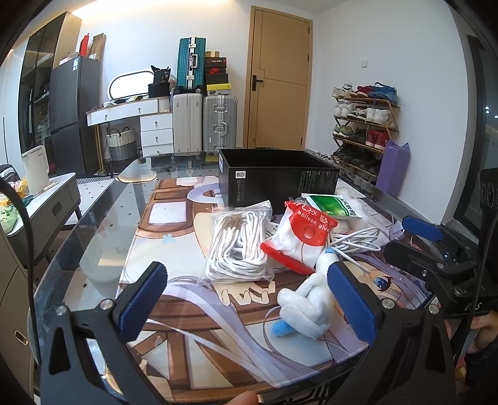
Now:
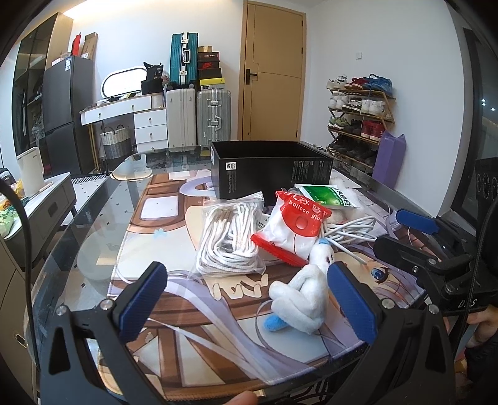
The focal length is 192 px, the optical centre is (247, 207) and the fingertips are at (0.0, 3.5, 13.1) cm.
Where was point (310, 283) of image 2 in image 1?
[316, 291]
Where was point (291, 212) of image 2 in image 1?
[299, 222]
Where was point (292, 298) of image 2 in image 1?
[300, 305]
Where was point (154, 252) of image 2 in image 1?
[162, 257]
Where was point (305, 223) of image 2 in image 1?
[313, 232]
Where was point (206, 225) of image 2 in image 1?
[215, 232]
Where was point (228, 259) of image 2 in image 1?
[238, 266]
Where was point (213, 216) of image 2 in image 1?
[223, 224]
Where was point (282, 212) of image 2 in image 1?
[290, 221]
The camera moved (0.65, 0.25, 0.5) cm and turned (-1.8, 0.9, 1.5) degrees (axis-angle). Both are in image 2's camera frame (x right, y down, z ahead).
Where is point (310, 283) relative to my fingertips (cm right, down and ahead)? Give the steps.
In image 1: (316, 291)
Lens distortion: too large to triangulate
Estimated depth ~ 12.3 cm
Right of the camera ~ 4.4 cm
Down from the camera ~ 5.4 cm
Offset = (right, down, depth) - fingertips = (4.4, 5.4, 12.3) - (0.0, 3.5, 13.1) = (4.4, 1.9, -0.8) cm
Between the fingers? maybe
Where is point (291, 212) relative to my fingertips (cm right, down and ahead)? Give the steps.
In image 1: (299, 222)
Lens distortion: small
Corrected for the turn = (299, 222) rotated by (1.8, -0.9, -1.5) degrees = (296, 215)
Parallax in x = 296 - 291 = 5 px, too small to triangulate
Estimated depth ~ 16.7 cm
Right of the camera = (x - centre x) * depth / focal length = (291 - 247) * 16.7 / 192 = 3.8 cm
Down from the camera = (y - centre y) * depth / focal length = (212 - 207) * 16.7 / 192 = 0.4 cm
Offset = (right, down, depth) - fingertips = (3.8, 0.4, 16.7) - (0.0, 3.5, 13.1) = (3.8, -3.1, 3.6) cm
Between the fingers? no
